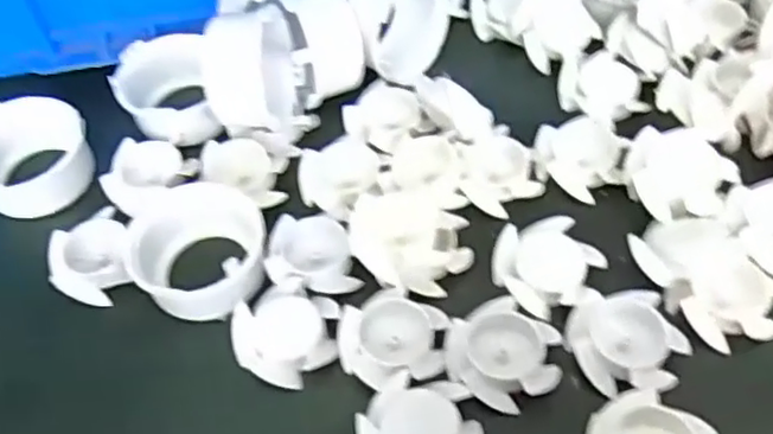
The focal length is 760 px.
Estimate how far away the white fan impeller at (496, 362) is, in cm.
28.1
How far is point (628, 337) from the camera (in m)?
0.28
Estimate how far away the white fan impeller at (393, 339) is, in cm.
28.9
